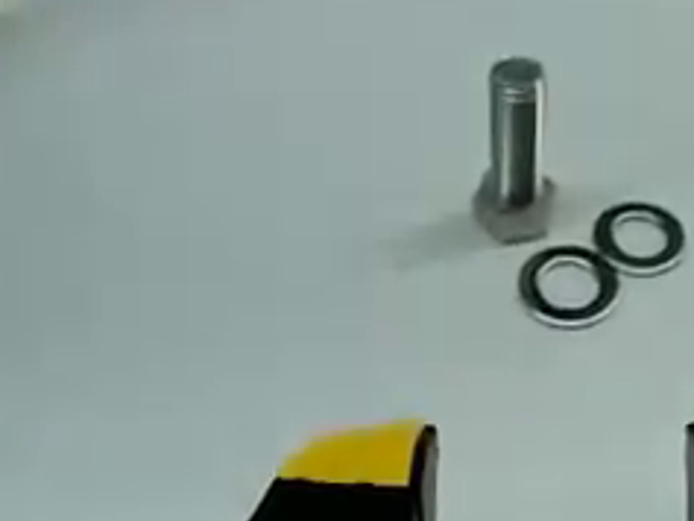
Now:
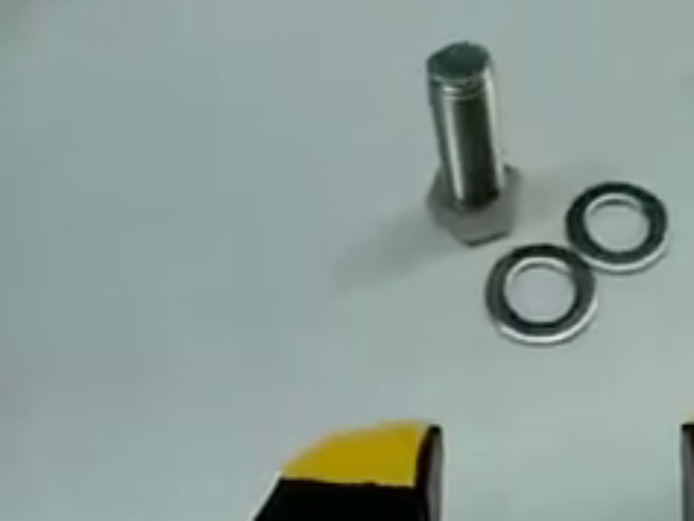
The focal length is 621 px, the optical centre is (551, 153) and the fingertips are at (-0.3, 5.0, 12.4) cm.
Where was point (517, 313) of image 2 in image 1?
[547, 300]
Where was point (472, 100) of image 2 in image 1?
[527, 104]
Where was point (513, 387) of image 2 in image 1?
[538, 368]
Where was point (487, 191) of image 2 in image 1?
[527, 195]
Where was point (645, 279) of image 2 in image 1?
[663, 282]
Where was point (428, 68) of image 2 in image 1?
[492, 74]
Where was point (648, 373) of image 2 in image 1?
[663, 364]
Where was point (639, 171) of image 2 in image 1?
[660, 195]
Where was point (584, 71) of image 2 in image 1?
[615, 110]
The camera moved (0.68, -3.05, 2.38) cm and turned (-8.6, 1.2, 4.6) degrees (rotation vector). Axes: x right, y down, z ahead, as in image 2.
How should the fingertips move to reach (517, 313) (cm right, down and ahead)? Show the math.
Same point in image 1: (547, 300)
Lens distortion: small
Corrected for the turn = (547, 300) rotated by (8.6, -1.2, -4.6) degrees = (542, 205)
Parallax in y = 205 − 313 = -108 px
Pixels from centre = 205 − 153 = 52 px
Depth = (focal length × move down − pixels from centre × move ahead) / parallax = (621 × (-3.05) − 52 × 2.38) / (-108) = (-1894.05 − 123.76) / (-108) = -2017.81 / (-108) = 18.7 cm
Right of the camera = (x − centre x) × depth / focal length = (517 − 551) × 18.7 / 621 = -1.0 cm
Down from the camera = (y − centre y) × depth / focal length = (313 − 153) × 18.7 / 621 = 4.8 cm
From the fingertips = (right, down, depth) − fingertips = (-1.0, 4.8, 18.7) − (-0.3, 5.0, 12.4) = (-0.7, -0.2, 6.3) cm
Is that point where the fingertips would close? no
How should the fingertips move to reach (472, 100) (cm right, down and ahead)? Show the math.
Same point in image 1: (527, 104)
Lens distortion: small
Corrected for the turn = (527, 104) rotated by (8.6, -1.2, -4.6) degrees = (505, 11)
Parallax in y = 11 − 100 = -89 px
Pixels from centre = 11 − 153 = -142 px
Depth = (focal length × move down − pixels from centre × move ahead) / parallax = (621 × (-3.05) − (-142) × 2.38) / (-89) = (-1894.05 − (-337.96)) / (-89) = -1556.09 / (-89) = 17.5 cm
Right of the camera = (x − centre x) × depth / focal length = (472 − 551) × 17.5 / 621 = -2.2 cm
Down from the camera = (y − centre y) × depth / focal length = (100 − 153) × 17.5 / 621 = -1.5 cm
From the fingertips = (right, down, depth) − fingertips = (-2.2, -1.5, 17.5) − (-0.3, 5.0, 12.4) = (-1.9, -6.5, 5.1) cm
Is that point where the fingertips would close? no
